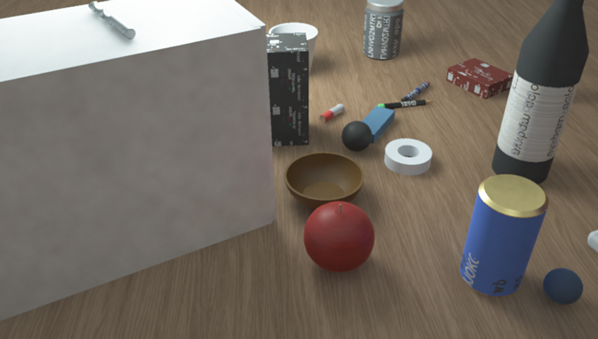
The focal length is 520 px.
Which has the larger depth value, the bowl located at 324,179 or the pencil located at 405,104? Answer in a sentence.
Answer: Of the pair the bowl located at 324,179 and the pencil located at 405,104, the one farther out is the pencil.
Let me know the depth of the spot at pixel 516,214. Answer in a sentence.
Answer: The spot at pixel 516,214 has a depth from the camera of 49.5 cm.
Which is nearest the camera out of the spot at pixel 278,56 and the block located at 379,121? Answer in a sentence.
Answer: Of the spot at pixel 278,56 and the block located at 379,121, the one in front from the camera's view is the spot at pixel 278,56.
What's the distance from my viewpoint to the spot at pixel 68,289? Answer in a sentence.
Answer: The spot at pixel 68,289 is at a depth of 57.0 cm.
